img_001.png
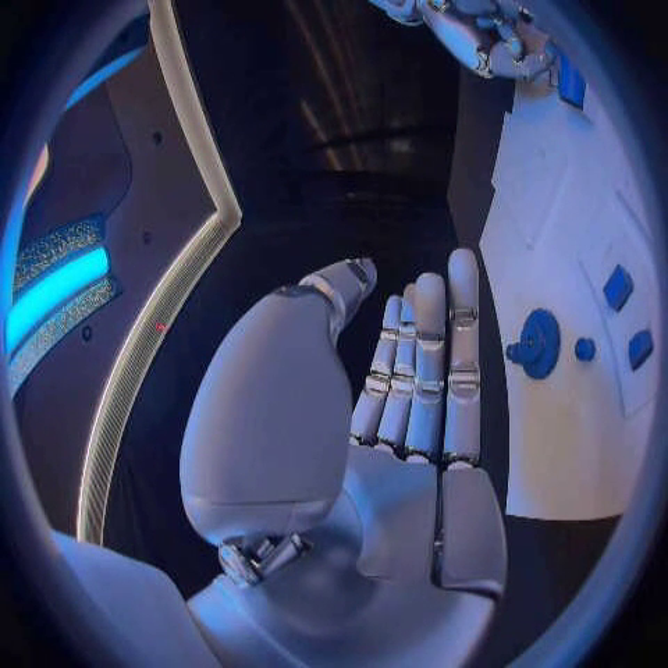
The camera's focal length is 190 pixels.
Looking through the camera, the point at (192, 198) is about 1155 millimeters away.
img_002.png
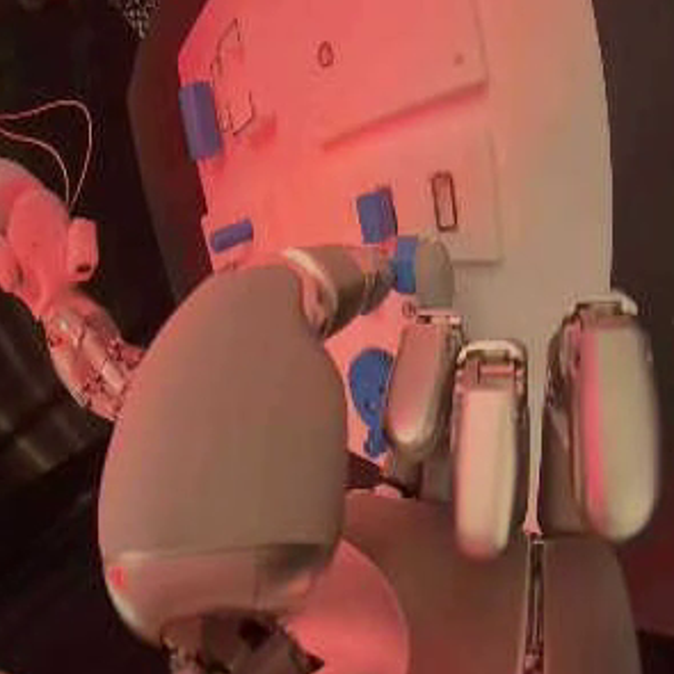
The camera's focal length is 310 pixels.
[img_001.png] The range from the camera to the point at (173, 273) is 1063 millimeters.
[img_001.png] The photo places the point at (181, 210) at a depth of 1095 millimeters.
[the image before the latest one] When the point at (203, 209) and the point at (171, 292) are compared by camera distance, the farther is the point at (203, 209).
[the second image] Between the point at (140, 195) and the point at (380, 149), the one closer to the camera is the point at (380, 149).
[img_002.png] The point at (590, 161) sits 92 millimeters from the camera.
